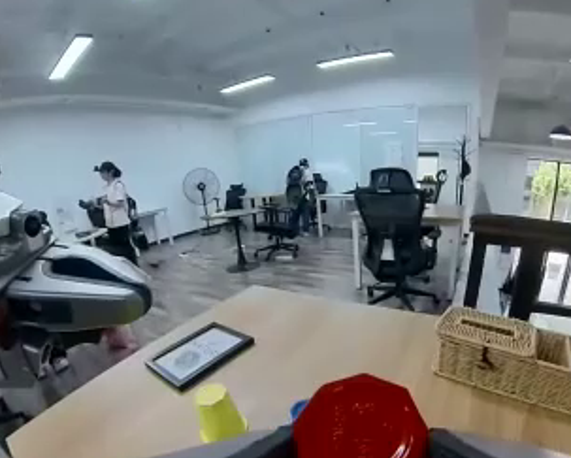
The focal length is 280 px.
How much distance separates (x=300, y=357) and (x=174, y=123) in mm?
6340

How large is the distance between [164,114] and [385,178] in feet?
17.593

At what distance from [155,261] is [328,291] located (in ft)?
10.889

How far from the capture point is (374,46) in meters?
4.411

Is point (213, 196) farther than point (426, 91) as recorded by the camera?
Yes

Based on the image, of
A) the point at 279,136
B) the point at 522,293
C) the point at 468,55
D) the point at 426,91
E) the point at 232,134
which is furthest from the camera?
the point at 232,134

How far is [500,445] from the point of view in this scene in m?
0.048

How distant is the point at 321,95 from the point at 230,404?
604.1 centimetres

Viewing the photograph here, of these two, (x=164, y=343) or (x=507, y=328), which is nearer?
(x=507, y=328)

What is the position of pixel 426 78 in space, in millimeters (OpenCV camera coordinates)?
(2225, -2697, 4380)

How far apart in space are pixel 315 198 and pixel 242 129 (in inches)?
108.47

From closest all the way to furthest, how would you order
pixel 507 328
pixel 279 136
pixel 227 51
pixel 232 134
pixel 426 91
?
pixel 507 328, pixel 426 91, pixel 227 51, pixel 279 136, pixel 232 134

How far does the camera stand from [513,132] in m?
4.775

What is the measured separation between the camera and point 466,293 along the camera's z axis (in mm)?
682

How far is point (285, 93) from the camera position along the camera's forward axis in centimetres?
606.3

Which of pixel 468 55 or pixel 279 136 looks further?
pixel 279 136

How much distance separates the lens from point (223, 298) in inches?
118.48

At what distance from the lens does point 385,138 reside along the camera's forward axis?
16.448 feet

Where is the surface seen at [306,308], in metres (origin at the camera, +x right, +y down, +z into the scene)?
(0.054, 0.222, 0.789)

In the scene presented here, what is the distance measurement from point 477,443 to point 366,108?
5.740 m

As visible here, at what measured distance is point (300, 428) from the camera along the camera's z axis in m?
0.083

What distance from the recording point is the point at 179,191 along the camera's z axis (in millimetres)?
6080

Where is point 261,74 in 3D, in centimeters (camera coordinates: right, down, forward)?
(-58.7, -310.6, 578.3)
